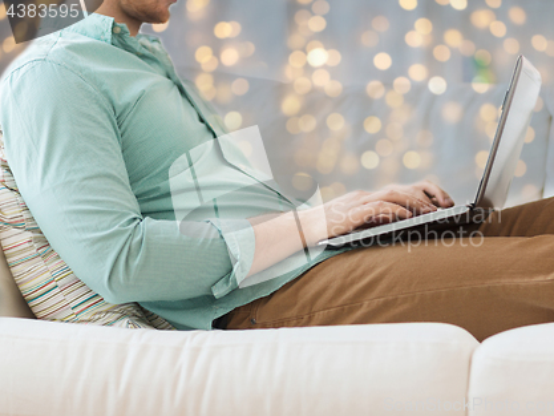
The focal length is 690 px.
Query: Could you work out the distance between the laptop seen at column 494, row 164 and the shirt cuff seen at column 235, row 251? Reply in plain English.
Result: Approximately 34.6 centimeters.
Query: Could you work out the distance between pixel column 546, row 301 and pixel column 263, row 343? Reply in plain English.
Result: Approximately 32.4 centimeters.
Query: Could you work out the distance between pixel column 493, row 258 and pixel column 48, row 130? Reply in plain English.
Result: Approximately 53.5 centimeters.
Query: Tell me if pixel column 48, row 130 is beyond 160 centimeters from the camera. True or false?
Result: false
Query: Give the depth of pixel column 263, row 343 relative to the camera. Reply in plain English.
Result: About 76.4 centimeters from the camera.
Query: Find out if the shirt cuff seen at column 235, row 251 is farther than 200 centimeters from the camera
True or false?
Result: false
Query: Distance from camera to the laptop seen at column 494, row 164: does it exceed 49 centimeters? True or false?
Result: true
